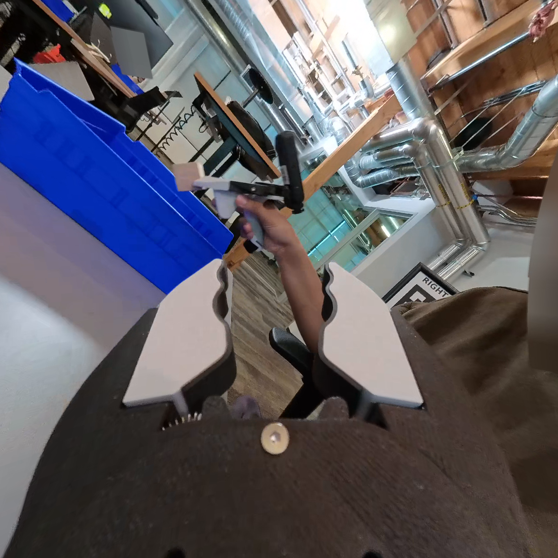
Question: Give me the range from the camera to the pipes at [448, 157].
Answer: 2.22 m

Question: Next: the ceiling ducts at [356, 45] or the point at [496, 139], which is closer to the camera?
Answer: The ceiling ducts at [356, 45]

Question: Which has the lower depth value, the counter at [45, 302] or the point at [402, 160]?
Answer: The counter at [45, 302]

Question: Please tell me the depth of the point at [102, 218] as seen from the camera.
Answer: 0.29 m

Question: From where this photo was taken, how far away is the point at [376, 35]?
Answer: 2.00 m

